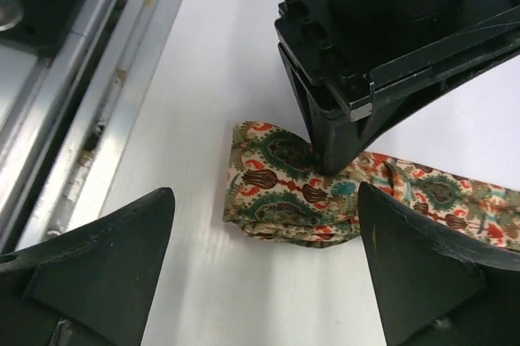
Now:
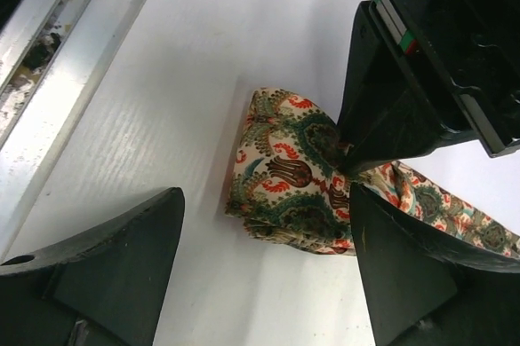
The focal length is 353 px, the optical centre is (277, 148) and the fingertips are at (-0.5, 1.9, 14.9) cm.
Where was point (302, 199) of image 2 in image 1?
[272, 197]
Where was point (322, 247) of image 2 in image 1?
[308, 236]
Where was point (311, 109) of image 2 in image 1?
[271, 130]
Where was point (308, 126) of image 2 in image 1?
[270, 142]
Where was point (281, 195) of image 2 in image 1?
[254, 197]
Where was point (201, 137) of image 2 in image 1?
[202, 170]
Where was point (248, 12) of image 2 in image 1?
[224, 77]
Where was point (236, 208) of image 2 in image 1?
[226, 213]
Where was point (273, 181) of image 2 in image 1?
[248, 188]
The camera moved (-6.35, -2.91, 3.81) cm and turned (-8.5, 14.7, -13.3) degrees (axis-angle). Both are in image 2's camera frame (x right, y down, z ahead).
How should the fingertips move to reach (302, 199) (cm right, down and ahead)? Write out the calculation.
Match in image 1: (272, 197)
Lens distortion: small
Corrected for the turn = (272, 197) rotated by (8.5, -14.7, 13.3) degrees = (175, 132)
Parallax in x = 175 - 302 = -127 px
Pixels from centre = 175 - 277 = -102 px
Depth = (focal length * move right - pixels from centre * move ahead) / parallax = (353 * (-6.35) - (-102) * 3.81) / (-127) = (-2241.55 - (-388.62)) / (-127) = -1852.93 / (-127) = 14.6 cm
Right of the camera = (x - centre x) * depth / focal length = (302 - 277) * 14.6 / 353 = 1.0 cm
Down from the camera = (y - centre y) * depth / focal length = (199 - 148) * 14.6 / 353 = 2.1 cm
From the fingertips = (right, down, depth) - fingertips = (1.0, 2.1, 14.6) - (-0.5, 1.9, 14.9) = (1.5, 0.2, -0.3) cm
Is that point where the fingertips would close? yes
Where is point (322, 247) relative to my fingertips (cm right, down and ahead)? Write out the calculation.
Match in image 1: (308, 236)
Lens distortion: small
Corrected for the turn = (308, 236) rotated by (8.5, -14.7, 13.3) degrees = (203, 177)
Parallax in x = 203 - 322 = -119 px
Pixels from centre = 203 - 277 = -74 px
Depth = (focal length * move right - pixels from centre * move ahead) / parallax = (353 * (-6.35) - (-74) * 3.81) / (-119) = (-2241.55 - (-281.94)) / (-119) = -1959.61 / (-119) = 16.5 cm
Right of the camera = (x - centre x) * depth / focal length = (322 - 277) * 16.5 / 353 = 2.1 cm
Down from the camera = (y - centre y) * depth / focal length = (247 - 148) * 16.5 / 353 = 4.6 cm
From the fingertips = (right, down, depth) - fingertips = (2.1, 4.6, 16.5) - (-0.5, 1.9, 14.9) = (2.6, 2.7, 1.6) cm
Is that point where the fingertips would close? no
